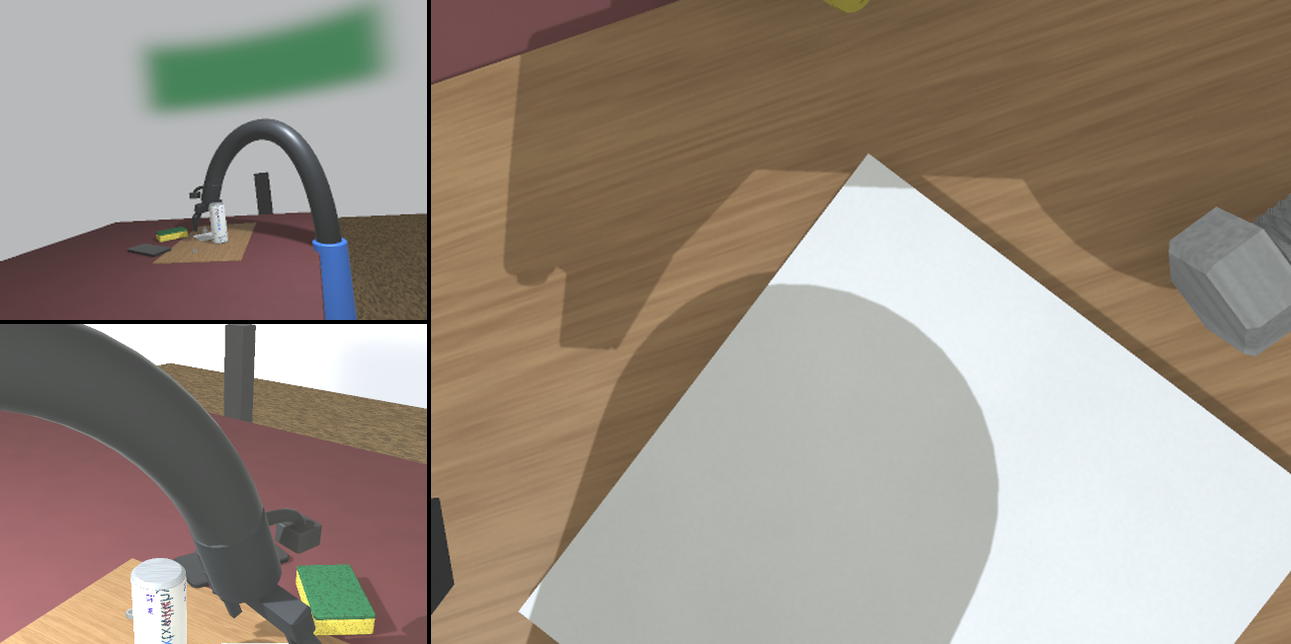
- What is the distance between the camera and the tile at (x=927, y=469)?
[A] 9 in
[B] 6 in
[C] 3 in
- [B] 6 in
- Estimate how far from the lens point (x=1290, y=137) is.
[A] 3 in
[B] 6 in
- [B] 6 in
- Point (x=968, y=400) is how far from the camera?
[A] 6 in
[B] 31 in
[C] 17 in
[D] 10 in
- [A] 6 in
